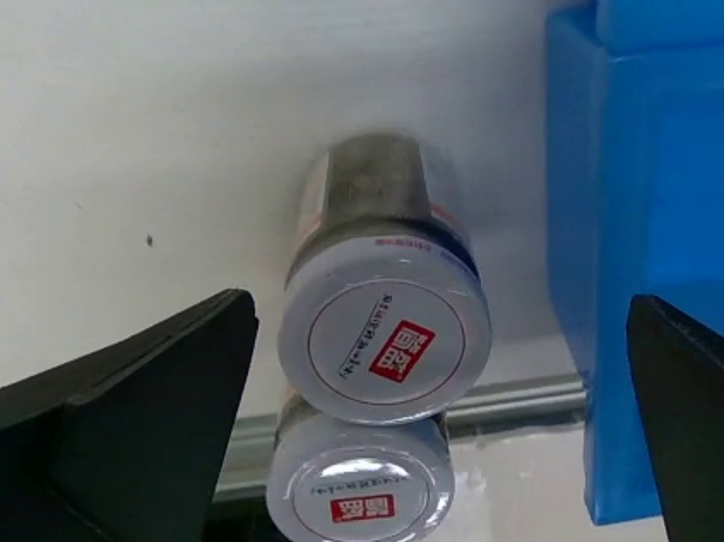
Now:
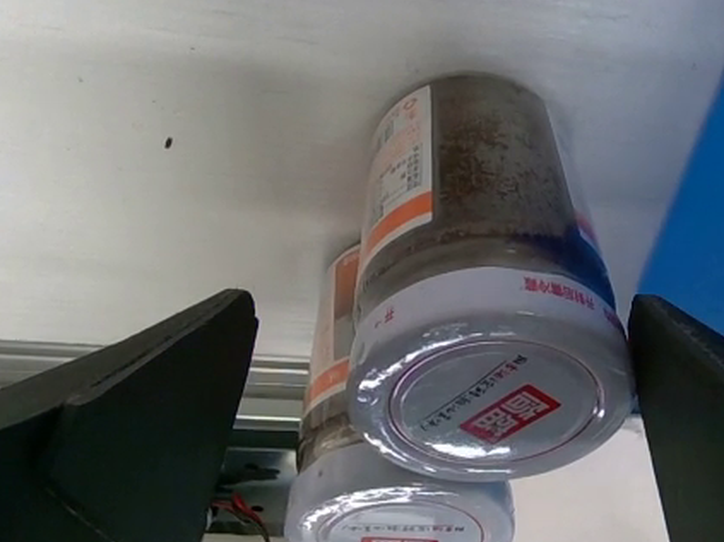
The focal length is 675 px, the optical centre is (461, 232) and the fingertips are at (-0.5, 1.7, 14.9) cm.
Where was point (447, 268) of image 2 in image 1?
[327, 246]
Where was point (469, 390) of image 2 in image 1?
[363, 334]
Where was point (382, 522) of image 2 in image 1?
[341, 480]
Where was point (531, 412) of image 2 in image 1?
[416, 346]
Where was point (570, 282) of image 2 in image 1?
[414, 238]
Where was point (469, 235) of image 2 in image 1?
[344, 224]
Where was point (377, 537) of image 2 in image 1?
[342, 499]
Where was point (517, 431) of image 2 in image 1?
[414, 366]
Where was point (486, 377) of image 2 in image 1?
[370, 318]
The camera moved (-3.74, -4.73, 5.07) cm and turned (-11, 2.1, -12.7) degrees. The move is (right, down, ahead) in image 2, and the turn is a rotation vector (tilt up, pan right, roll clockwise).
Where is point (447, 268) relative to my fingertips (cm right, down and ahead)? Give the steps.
Same point in image 1: (327, 246)
Lens distortion: small
Corrected for the turn = (327, 246) rotated by (11, -2.1, 12.7) degrees = (313, 82)
Shift in y = 82 - 268 = -186 px
Pixels from centre = 82 - 232 = -150 px
Depth = (focal length * move down - pixels from centre * move ahead) / shift = (675 * (-4.73) - (-150) * 5.07) / (-186) = (-3192.75 - (-760.5)) / (-186) = -2432.25 / (-186) = 13.1 cm
Right of the camera = (x - centre x) * depth / focal length = (447 - 461) * 13.1 / 675 = -0.3 cm
Down from the camera = (y - centre y) * depth / focal length = (268 - 232) * 13.1 / 675 = 0.7 cm
Offset = (right, down, depth) - fingertips = (-0.3, 0.7, 13.1) - (-0.5, 1.7, 14.9) = (0.2, -1.0, -1.8) cm
Is that point where the fingertips would close? no
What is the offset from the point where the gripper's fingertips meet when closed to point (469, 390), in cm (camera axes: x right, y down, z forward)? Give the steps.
Same point in image 1: (363, 334)
Lens distortion: small
Corrected for the turn = (363, 334) rotated by (11, -2.1, 12.7) degrees = (333, 178)
Shift in y = 178 - 390 = -212 px
Pixels from centre = 178 - 232 = -54 px
Depth = (focal length * move down - pixels from centre * move ahead) / shift = (675 * (-4.73) - (-54) * 5.07) / (-212) = (-3192.75 - (-273.78)) / (-212) = -2918.97 / (-212) = 13.8 cm
Right of the camera = (x - centre x) * depth / focal length = (469 - 461) * 13.8 / 675 = 0.2 cm
Down from the camera = (y - centre y) * depth / focal length = (390 - 232) * 13.8 / 675 = 3.2 cm
Offset = (right, down, depth) - fingertips = (0.2, 3.2, 13.8) - (-0.5, 1.7, 14.9) = (0.7, 1.5, -1.1) cm
Is that point where the fingertips would close? yes
